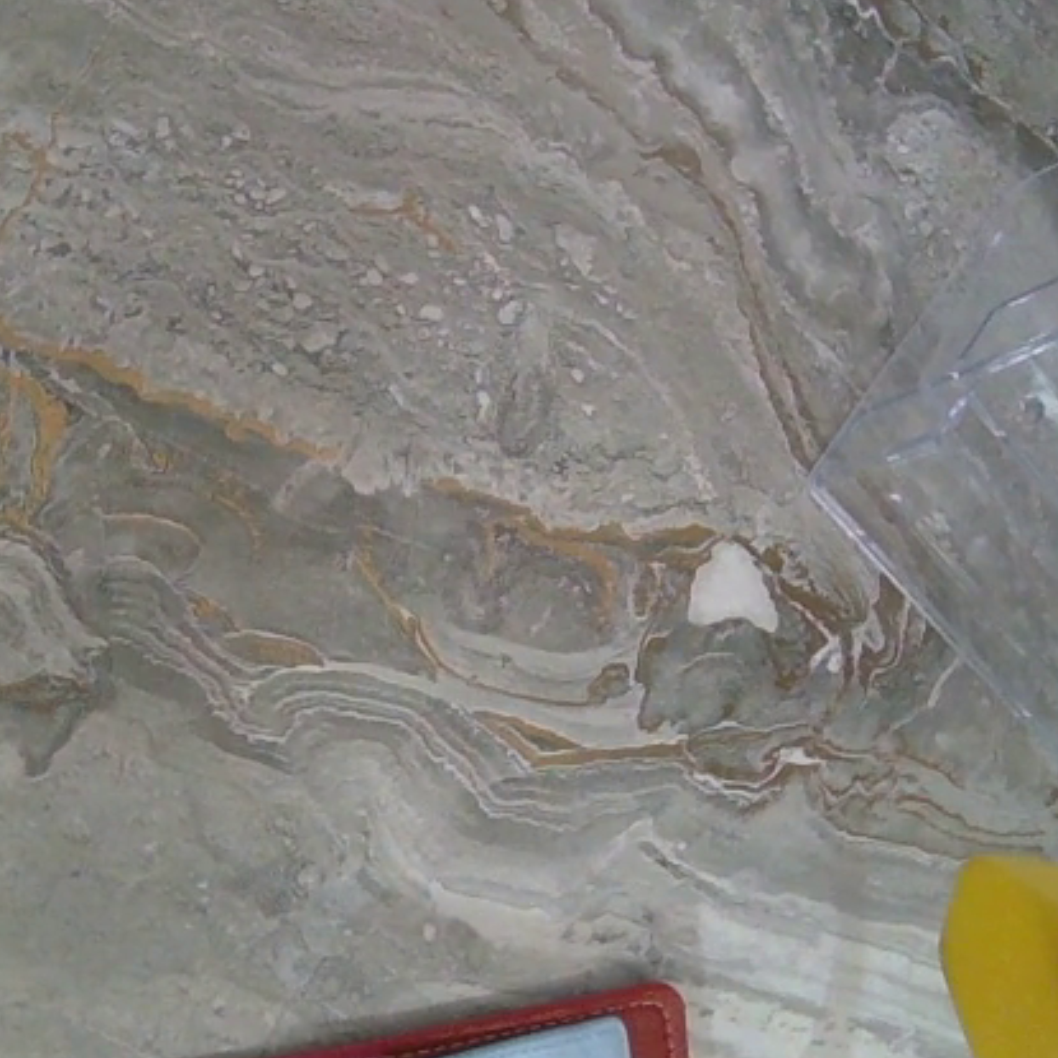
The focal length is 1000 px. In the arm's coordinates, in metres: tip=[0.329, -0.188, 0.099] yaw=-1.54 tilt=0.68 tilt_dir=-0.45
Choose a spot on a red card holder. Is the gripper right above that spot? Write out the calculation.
Red card holder: at (648, 1008)
Where the gripper would land: (274, 809)
Error right in the picture ≈ 0.070 m
Error up in the picture ≈ -0.039 m
Picture right, in the arm's axes = (cos(yaw), sin(yaw)) = (cos(-1.54), sin(-1.54)) = (0.031, -1.000)
Picture up, in the arm's axes = (-sin(yaw), cos(yaw)) = (1.000, 0.031)
Move = error right * picture right + error up * picture up = 0.070 * (0.031, -1.000) + (-0.039) * (1.000, 0.031) = (-0.037, -0.071) m
New position = tip + move = (0.329, -0.188) + (-0.037, -0.071) = (0.292, -0.259) m
Length of the move = sqrt((-0.037)^2 + (-0.071)^2) = 0.080 m
Lined up (within 0.02 m)? 0.080 >= 0.02, so no
